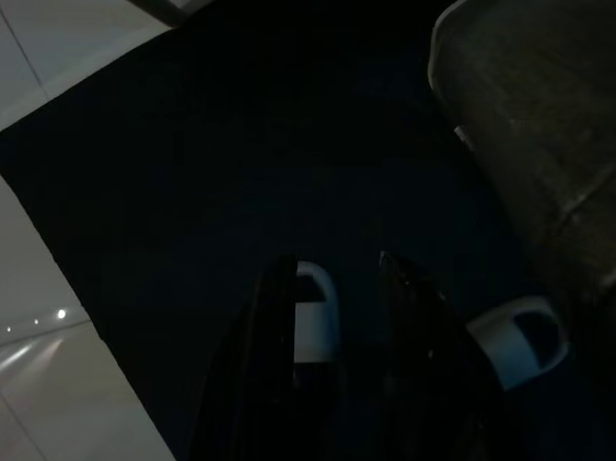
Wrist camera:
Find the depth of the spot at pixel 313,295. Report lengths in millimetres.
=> The spot at pixel 313,295 appears at a camera distance of 516 mm.
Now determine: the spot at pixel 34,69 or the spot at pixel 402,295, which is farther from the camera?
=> Comparing the spot at pixel 402,295 and the spot at pixel 34,69, the more distant object is the spot at pixel 34,69.
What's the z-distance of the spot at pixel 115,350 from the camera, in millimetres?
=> The spot at pixel 115,350 appears at a camera distance of 657 mm.
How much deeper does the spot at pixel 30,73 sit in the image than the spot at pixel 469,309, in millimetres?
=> Depth-wise, the spot at pixel 30,73 exceeds the spot at pixel 469,309 by 94 mm.
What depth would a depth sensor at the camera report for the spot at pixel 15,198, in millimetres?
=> The estimated depth of the spot at pixel 15,198 from the camera is 632 mm.
